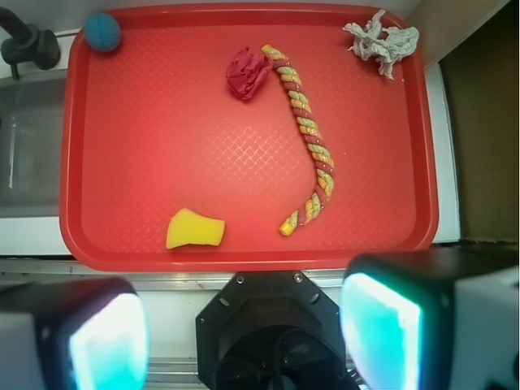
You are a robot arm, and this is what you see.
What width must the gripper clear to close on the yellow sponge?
Around 3.4 cm, I'd say.

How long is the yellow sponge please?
Maybe 6.0 cm.

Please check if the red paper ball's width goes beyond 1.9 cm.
yes

